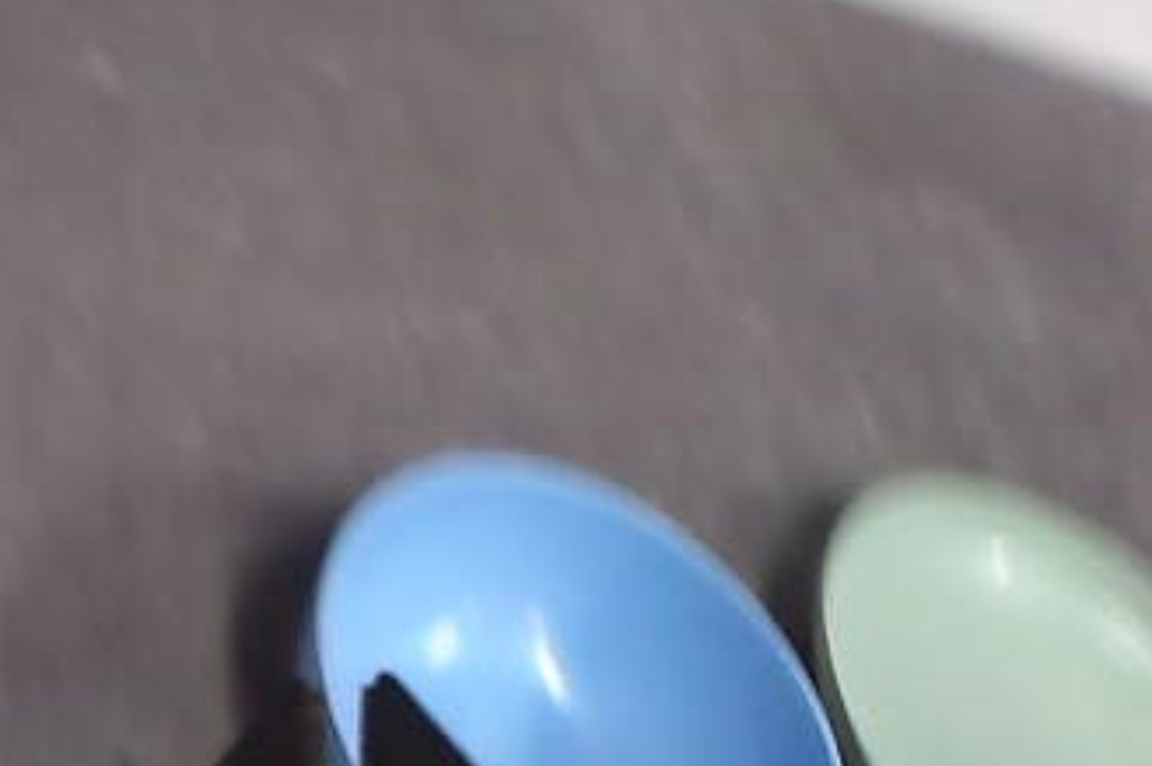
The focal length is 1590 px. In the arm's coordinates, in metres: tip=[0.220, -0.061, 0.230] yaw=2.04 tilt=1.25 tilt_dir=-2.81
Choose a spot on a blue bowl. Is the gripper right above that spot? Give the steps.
Blue bowl: at (579, 641)
Going straight down, the gripper lands: below the image
Error right in the image ≈ 0.143 m
Error up in the image ≈ 0.191 m
Image right, in the arm's axes = (cos(yaw), sin(yaw)) = (cos(2.04), sin(2.04)) = (-0.452, 0.892)
Image up, in the arm's axes = (-sin(yaw), cos(yaw)) = (-0.892, -0.452)
Move = error right × image right + error up × image up = 0.143 × (-0.452, 0.892) + 0.191 × (-0.892, -0.452) = (-0.235, 0.041) m
Goal = tip + move = (0.220, -0.061) + (-0.235, 0.041) = (-0.015, -0.020) m
Length of the move = √((-0.235)² + 0.041²) = 0.239 m
Lined up (within 0.02 m)? 0.239 ≥ 0.02, so no
